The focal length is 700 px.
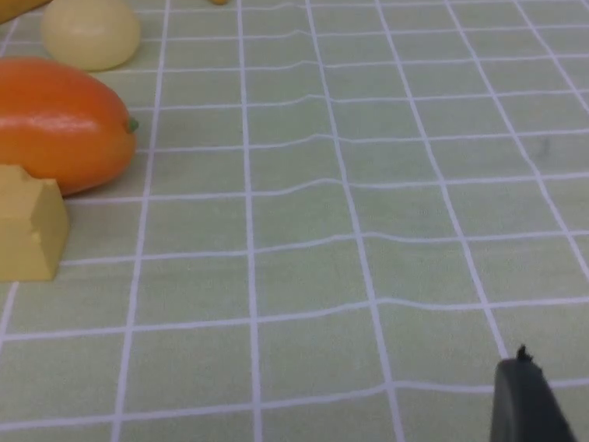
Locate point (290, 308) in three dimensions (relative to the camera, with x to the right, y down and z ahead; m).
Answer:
(-0.002, 0.036, 0.288)

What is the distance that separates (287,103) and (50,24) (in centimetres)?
14.4

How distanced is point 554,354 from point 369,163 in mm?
137

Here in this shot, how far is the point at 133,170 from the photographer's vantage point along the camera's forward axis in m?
0.358

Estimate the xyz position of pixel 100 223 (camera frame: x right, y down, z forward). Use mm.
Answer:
(-89, 1, 329)

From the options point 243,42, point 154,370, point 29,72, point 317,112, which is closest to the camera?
point 154,370

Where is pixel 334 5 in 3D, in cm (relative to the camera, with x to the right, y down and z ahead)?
(2.8, -14.8, 48.8)

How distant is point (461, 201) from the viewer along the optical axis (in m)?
0.335

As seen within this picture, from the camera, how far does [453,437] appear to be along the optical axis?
0.794 ft

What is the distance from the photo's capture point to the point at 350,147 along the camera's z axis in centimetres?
36.9

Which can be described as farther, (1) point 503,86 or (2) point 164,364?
(1) point 503,86

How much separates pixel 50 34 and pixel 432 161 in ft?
0.759

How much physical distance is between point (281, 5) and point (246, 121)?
139mm

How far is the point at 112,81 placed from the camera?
1.384ft

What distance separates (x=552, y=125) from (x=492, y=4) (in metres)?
0.145

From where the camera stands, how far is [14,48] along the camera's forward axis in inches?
17.64

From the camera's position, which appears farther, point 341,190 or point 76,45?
point 76,45

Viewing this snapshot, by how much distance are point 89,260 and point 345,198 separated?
121 mm

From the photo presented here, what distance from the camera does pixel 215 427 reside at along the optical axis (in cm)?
24.8

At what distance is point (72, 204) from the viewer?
339mm

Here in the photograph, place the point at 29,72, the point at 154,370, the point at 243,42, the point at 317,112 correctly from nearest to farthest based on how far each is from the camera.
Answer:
1. the point at 154,370
2. the point at 29,72
3. the point at 317,112
4. the point at 243,42

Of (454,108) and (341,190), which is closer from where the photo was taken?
(341,190)

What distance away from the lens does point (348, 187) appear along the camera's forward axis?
13.58 inches
